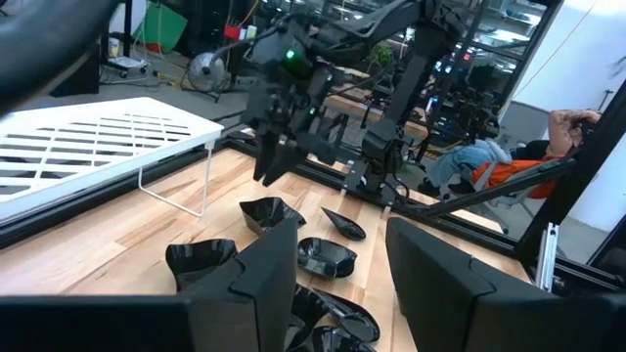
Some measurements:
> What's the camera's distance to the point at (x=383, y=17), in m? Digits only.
0.507
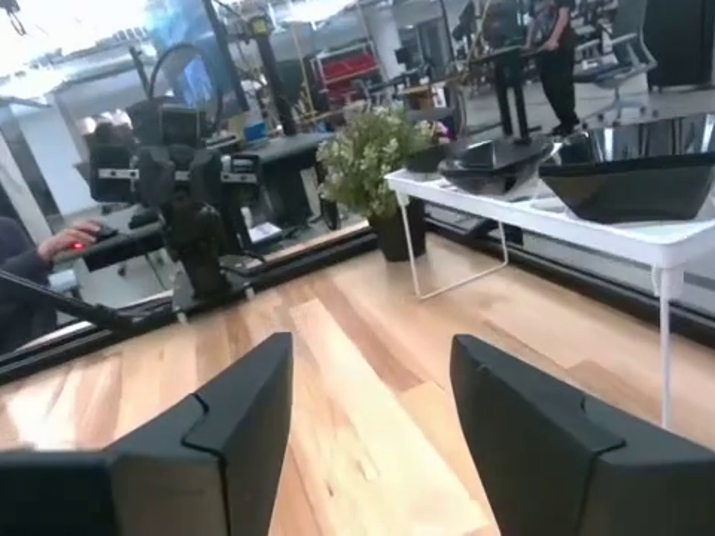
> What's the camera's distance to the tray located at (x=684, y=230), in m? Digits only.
0.245
